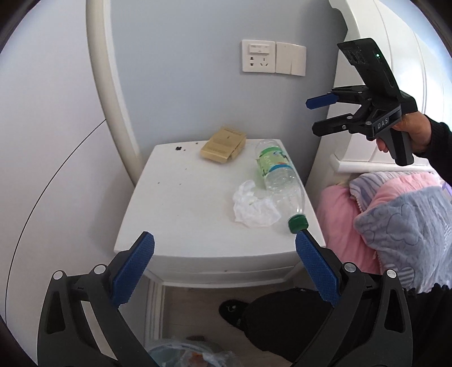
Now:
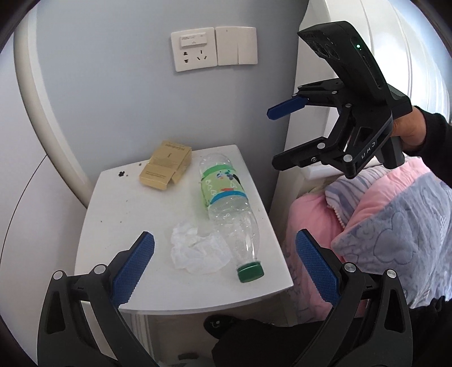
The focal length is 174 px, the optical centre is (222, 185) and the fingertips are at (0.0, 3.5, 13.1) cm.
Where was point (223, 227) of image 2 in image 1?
[274, 195]
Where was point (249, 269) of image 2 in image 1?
[298, 219]
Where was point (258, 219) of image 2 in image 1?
[303, 190]
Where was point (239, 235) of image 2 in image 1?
[287, 201]
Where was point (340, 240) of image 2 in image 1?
[361, 217]
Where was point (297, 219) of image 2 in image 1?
[326, 203]
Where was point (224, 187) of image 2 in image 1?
[279, 161]
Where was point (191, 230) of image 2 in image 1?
[249, 193]
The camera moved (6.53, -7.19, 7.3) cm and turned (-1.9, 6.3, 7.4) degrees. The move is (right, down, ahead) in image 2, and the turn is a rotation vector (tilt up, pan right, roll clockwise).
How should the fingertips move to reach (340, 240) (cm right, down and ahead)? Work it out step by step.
Same point in image 1: (361, 217)
Lens distortion: too large to triangulate
Depth ≈ 23.9 cm
Right of the camera ≈ 20.3 cm
Down from the camera ≈ 9.4 cm
From the fingertips = (right, down, depth) - fingertips = (20.3, 9.4, 23.9) - (0.0, 3.5, 13.1) = (20.3, 5.9, 10.8) cm
Between the fingers? no
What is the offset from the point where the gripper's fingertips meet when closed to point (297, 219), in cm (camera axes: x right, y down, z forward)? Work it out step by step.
Same point in image 1: (326, 203)
Lens distortion: too large to triangulate
Depth ≈ 33.7 cm
Right of the camera ≈ 15.7 cm
Down from the camera ≈ 7.2 cm
From the fingertips = (right, down, depth) - fingertips = (15.7, 7.2, 33.7) - (0.0, 3.5, 13.1) = (15.7, 3.7, 20.6) cm
Between the fingers? no
